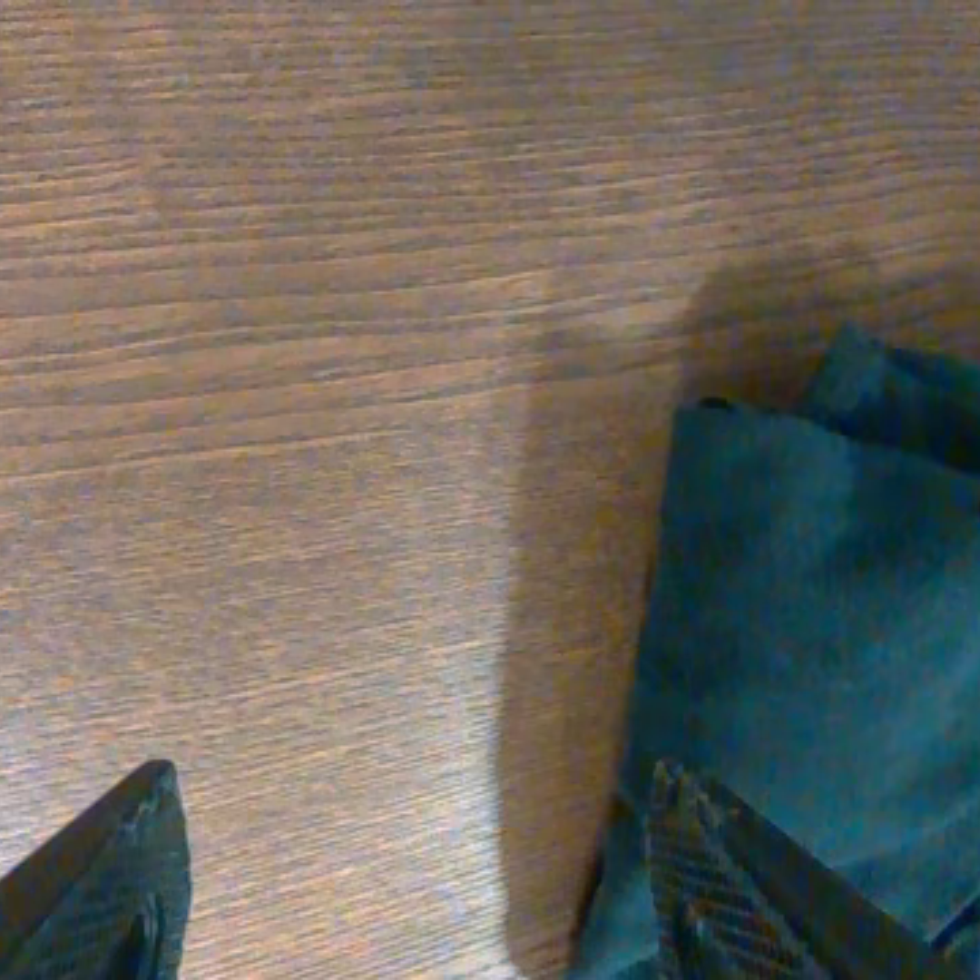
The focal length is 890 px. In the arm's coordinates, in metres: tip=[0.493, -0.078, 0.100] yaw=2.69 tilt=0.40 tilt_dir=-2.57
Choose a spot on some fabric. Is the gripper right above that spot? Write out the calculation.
Fabric: pixel (962, 662)
Going straight down, the gripper lands at: (316, 587)
Error right in the picture ≈ 0.134 m
Error up in the picture ≈ -0.013 m
Picture right, in the arm's axes = (cos(yaw), sin(yaw)) = (cos(2.69), sin(2.69)) = (-0.900, 0.436)
Picture up, in the arm's axes = (-sin(yaw), cos(yaw)) = (-0.436, -0.900)
Move = error right × picture right + error up × picture up = 0.134 × (-0.900, 0.436) + (-0.013) × (-0.436, -0.900) = (-0.115, 0.070) m
Goal = tip + move = (0.493, -0.078) + (-0.115, 0.070) = (0.378, -0.008) m
Distance to move = √((-0.115)² + 0.070²) = 0.135 m
Lined up (within 0.02 m)? 0.135 ≥ 0.02, so no
